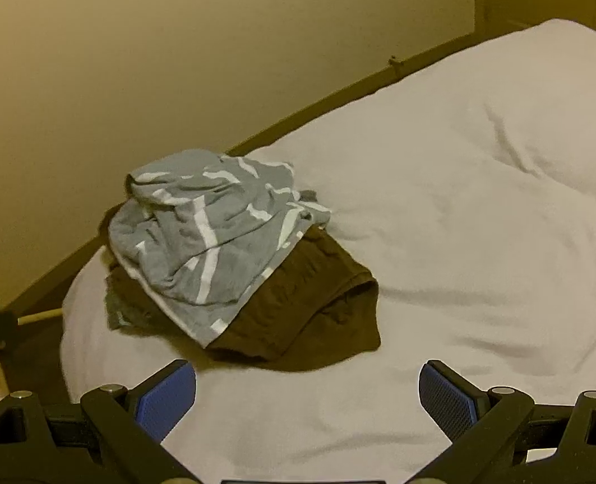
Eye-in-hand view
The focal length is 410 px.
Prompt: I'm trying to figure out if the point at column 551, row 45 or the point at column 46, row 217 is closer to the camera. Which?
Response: point at column 551, row 45

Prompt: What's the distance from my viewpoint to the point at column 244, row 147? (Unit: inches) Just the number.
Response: 59.3

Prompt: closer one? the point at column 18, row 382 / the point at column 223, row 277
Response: point at column 223, row 277

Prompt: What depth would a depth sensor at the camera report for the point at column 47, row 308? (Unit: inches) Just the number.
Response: 50.6

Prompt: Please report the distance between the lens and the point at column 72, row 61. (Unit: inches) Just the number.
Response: 37.7

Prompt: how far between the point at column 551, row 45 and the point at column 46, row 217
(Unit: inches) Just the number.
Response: 58.4

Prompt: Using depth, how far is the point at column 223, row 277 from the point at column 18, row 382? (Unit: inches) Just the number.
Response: 47.3

